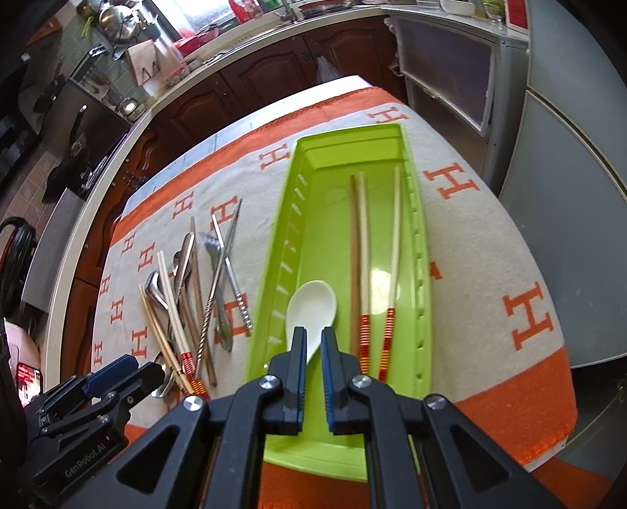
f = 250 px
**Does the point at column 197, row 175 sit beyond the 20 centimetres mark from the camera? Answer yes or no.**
yes

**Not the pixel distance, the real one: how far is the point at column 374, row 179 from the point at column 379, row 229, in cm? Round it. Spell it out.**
six centimetres

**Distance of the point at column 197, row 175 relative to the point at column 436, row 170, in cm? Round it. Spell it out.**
thirty-nine centimetres

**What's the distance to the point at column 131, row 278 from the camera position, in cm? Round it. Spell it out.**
thirty-three centimetres

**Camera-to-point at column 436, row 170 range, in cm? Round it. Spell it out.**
twenty-three centimetres

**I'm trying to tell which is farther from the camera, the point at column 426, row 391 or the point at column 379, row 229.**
the point at column 379, row 229

